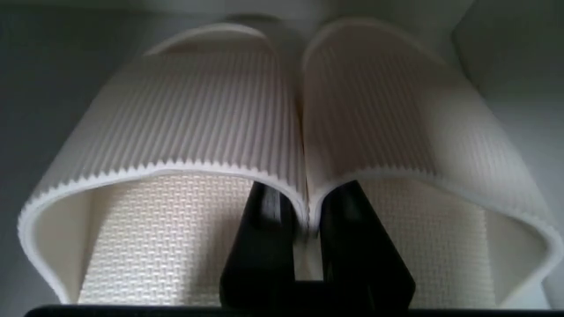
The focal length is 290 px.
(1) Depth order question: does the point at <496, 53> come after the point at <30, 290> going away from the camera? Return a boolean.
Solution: True
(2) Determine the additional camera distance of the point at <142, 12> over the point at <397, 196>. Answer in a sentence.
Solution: The point at <142, 12> is 5.6 cm farther back.
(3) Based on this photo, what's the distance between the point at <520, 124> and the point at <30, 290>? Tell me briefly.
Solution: About 23.0 cm apart.
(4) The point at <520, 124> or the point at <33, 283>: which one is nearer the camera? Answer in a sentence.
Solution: The point at <33, 283> is closer to the camera.
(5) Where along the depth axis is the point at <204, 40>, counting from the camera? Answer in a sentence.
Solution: The depth is 15.2 cm.
